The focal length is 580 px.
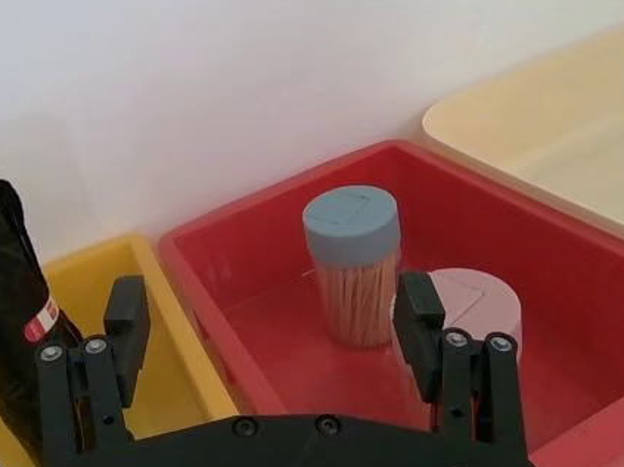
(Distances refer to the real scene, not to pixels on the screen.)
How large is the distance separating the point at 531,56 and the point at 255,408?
371 millimetres

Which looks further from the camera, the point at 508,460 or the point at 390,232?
the point at 390,232

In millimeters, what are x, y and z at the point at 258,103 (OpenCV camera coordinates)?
(-34, -83, 370)

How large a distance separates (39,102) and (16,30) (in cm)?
3.8

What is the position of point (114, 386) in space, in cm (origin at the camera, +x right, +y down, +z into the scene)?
(-4.9, 3.8, 13.8)

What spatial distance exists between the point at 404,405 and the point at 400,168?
0.544 feet

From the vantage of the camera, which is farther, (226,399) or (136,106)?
(136,106)

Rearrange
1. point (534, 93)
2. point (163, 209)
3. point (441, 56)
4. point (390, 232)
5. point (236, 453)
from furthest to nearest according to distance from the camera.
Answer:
point (534, 93)
point (441, 56)
point (163, 209)
point (390, 232)
point (236, 453)

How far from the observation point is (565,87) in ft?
1.601

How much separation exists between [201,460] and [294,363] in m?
0.237

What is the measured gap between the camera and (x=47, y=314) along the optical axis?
0.851ft

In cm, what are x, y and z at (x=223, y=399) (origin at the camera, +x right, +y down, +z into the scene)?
(-3.6, 6.8, 23.5)

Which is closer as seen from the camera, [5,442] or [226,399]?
[226,399]

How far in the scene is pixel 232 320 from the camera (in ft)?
1.239

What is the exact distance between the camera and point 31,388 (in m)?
0.256

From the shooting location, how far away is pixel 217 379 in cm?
24.5

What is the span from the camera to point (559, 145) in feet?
1.646

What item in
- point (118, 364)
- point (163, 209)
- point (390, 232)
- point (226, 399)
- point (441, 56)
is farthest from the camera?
point (441, 56)

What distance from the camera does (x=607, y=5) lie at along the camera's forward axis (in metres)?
0.483

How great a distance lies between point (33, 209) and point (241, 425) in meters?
0.254

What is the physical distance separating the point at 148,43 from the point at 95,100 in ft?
0.146

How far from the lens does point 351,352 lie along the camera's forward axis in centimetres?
34.7

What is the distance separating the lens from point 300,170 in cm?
40.2
